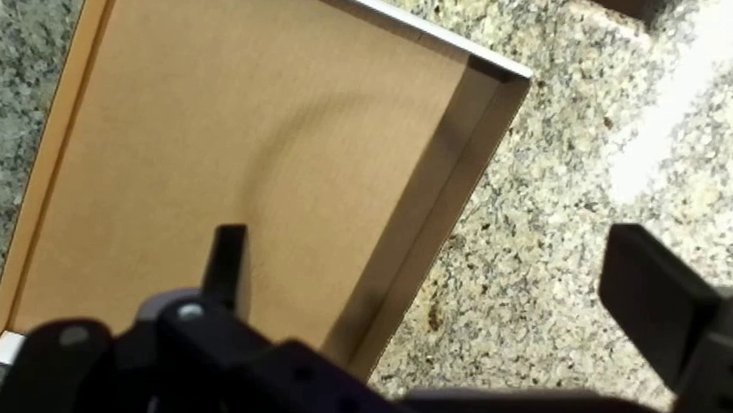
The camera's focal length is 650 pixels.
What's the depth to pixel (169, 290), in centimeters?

In camera coordinates, pixel (169, 290) has a depth of 57.8 cm.

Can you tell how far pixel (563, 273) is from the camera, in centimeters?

Pixel (563, 273) sits 62.8 cm from the camera.

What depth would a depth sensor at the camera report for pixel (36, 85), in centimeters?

The range from the camera to pixel (36, 85) is 49.8 cm.

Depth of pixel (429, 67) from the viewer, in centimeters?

In this image, the depth of pixel (429, 67) is roughly 53.7 cm.

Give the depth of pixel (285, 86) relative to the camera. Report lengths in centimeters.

In this image, the depth of pixel (285, 86) is roughly 52.6 cm.

